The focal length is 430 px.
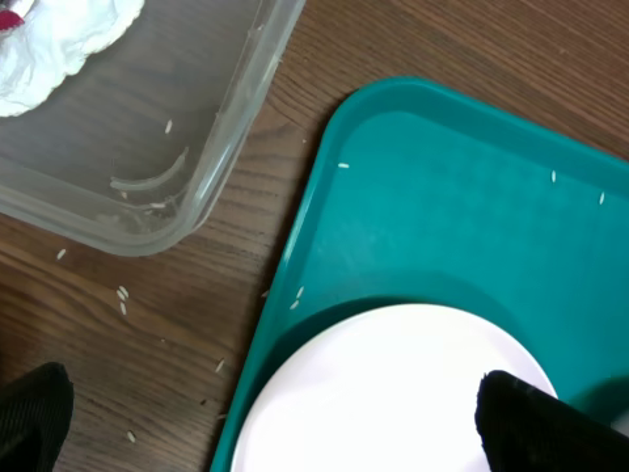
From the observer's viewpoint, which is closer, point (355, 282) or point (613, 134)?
point (355, 282)

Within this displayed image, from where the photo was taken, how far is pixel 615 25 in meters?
0.284

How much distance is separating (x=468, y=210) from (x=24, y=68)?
24.4cm

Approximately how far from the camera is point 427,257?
251 millimetres

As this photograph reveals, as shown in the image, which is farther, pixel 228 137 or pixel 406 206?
pixel 406 206

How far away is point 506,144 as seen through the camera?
260 millimetres

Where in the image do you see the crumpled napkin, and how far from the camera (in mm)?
[53,53], 187 mm

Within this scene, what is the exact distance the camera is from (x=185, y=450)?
0.221 metres

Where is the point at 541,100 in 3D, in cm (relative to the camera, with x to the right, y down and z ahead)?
(13.8, -8.3, 27.2)

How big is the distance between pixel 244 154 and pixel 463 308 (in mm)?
154

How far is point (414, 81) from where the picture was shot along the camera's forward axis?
0.236 m

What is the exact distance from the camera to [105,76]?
20.8 centimetres

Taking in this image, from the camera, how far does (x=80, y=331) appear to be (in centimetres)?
20.8

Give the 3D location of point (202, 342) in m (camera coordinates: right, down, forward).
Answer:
(-0.060, 0.057, 0.223)

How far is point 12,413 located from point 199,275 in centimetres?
15.3

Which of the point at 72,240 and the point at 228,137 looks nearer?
the point at 228,137

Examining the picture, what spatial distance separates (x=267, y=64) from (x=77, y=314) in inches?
6.43

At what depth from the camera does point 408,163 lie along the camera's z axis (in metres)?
0.248
